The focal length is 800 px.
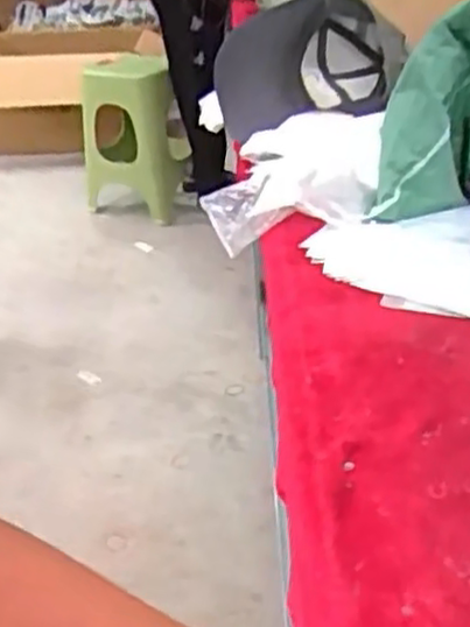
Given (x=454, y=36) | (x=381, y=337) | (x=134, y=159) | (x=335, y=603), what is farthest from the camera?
(x=134, y=159)

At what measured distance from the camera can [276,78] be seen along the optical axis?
46.22 inches

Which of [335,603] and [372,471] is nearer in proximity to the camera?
[335,603]

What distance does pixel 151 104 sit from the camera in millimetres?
2554

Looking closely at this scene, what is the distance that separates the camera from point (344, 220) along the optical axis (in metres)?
0.804

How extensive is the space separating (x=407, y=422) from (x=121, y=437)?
1.197 metres

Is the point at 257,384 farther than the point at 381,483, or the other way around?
the point at 257,384

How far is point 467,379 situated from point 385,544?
0.589 feet

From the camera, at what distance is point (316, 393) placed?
549 mm

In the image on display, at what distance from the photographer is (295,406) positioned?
20.80 inches

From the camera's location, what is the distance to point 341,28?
1.063 m

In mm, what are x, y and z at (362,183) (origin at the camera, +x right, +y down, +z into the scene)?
(135, -134, 867)

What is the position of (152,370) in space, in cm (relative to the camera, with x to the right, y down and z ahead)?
(-19.0, 13.5, 187.9)

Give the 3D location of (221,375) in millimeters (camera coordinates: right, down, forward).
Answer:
(-30, 142, 1799)

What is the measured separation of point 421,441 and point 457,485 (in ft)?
0.147

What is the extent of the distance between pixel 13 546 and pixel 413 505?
25.0cm

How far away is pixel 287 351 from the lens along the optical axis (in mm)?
596

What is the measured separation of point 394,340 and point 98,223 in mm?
2060

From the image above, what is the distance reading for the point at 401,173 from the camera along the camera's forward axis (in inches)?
31.18

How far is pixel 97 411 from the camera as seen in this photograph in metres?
1.689

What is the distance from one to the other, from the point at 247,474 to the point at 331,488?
1082 mm

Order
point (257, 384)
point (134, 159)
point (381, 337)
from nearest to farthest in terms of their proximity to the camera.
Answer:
1. point (381, 337)
2. point (257, 384)
3. point (134, 159)

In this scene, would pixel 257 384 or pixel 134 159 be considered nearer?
pixel 257 384
